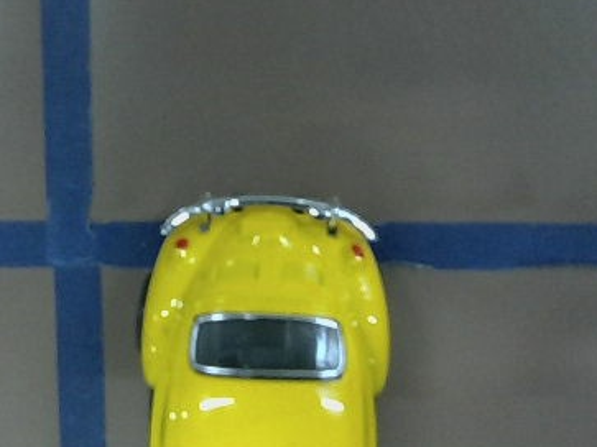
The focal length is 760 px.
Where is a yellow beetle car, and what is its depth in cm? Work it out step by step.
Position in the image: (265, 341)
Endpoints: (153, 397), (374, 397)
Apparent size = 374 - 153 = 221 px
True size ~ 3.9 cm
Depth = focal length * true size / apparent size = 760 * 3.9 / 221 = 13.4 cm
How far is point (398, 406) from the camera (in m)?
0.163
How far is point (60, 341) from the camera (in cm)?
16.5
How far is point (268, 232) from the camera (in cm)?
14.0
